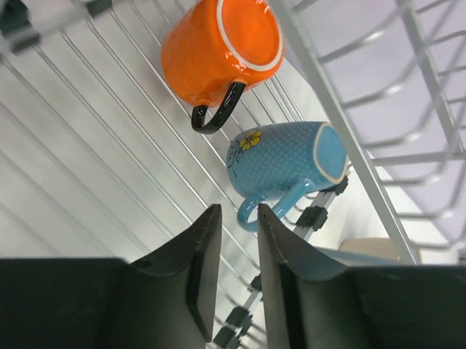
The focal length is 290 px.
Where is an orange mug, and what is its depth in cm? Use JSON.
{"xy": [223, 47], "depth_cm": 21.2}
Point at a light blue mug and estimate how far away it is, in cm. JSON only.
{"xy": [284, 161], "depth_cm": 25.1}
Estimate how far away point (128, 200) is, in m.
0.25
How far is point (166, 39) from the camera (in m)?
0.26
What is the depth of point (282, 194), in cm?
27.0
